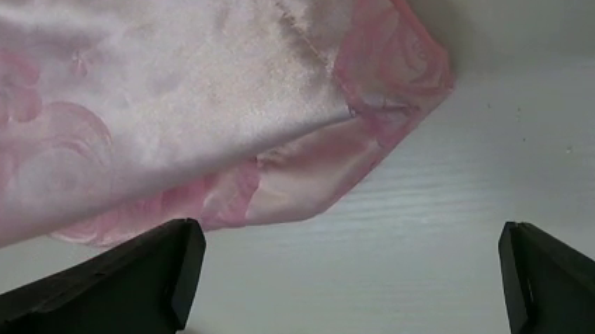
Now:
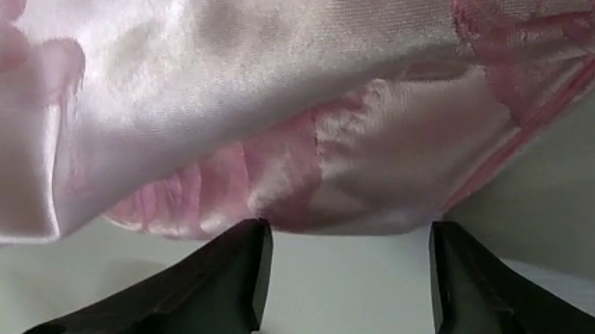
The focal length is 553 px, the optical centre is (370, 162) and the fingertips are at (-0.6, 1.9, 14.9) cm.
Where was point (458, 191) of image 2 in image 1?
[345, 187]
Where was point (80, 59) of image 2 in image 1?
[92, 116]
